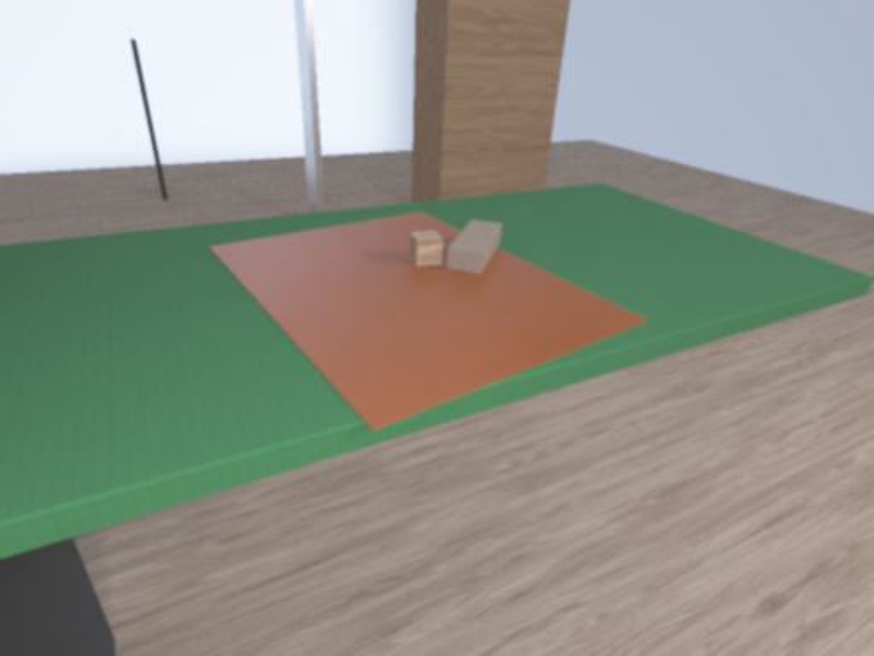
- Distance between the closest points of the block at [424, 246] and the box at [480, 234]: 1 centimetre
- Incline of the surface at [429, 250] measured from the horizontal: 89 degrees
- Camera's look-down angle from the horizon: 29 degrees
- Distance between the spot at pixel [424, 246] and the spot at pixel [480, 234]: 8 centimetres
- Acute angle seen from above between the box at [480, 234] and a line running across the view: 73 degrees
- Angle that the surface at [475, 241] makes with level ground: 1 degree
